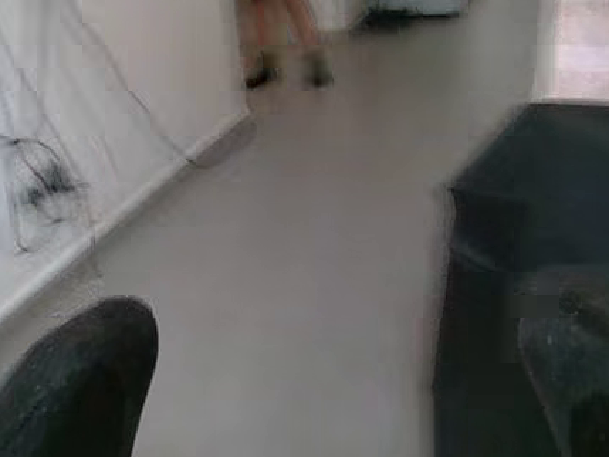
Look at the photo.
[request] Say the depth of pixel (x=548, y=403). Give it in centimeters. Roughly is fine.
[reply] I'd say 9 centimeters.
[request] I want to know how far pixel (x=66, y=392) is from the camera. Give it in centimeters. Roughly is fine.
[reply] I'd estimate 7 centimeters.
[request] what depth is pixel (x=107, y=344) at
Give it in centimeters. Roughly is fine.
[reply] It's about 8 centimeters away.
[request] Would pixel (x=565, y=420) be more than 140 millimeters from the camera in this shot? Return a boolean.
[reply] false
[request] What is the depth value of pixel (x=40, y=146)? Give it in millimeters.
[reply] Approximately 1202 millimeters.
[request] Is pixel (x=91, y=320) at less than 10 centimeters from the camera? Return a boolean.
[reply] true
